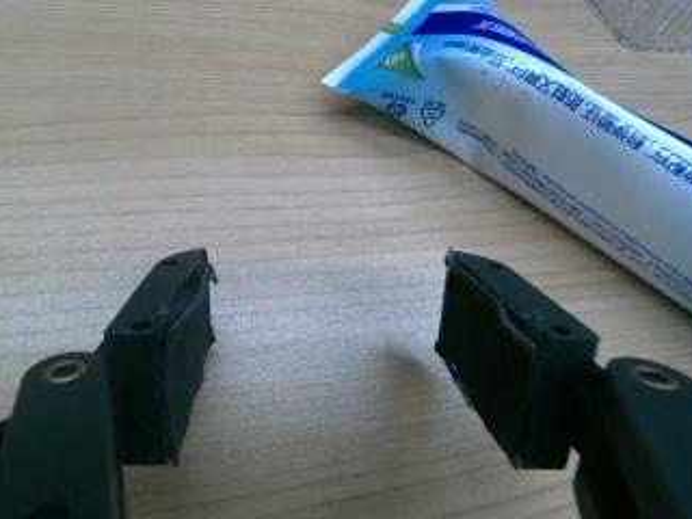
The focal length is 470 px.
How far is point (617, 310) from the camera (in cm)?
12.7
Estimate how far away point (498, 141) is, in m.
0.133
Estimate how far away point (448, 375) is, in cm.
11.1
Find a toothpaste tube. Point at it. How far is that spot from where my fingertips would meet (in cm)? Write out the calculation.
Where the fingertips would meet: at (321, 291), depth ≈ 11.4 cm
Toothpaste tube: at (448, 70), depth ≈ 12.7 cm
Ahead = object depth - fingertip depth = 12.7 - 11.4 = 1.3 cm
Right of the fingertips ≈ 3.6 cm
Down from the fingertips ≈ -5.9 cm
Straight-line distance = √(ahead² + right² + down²) = √(1.3² + 3.6² + (-5.9)²) = 7.0 cm
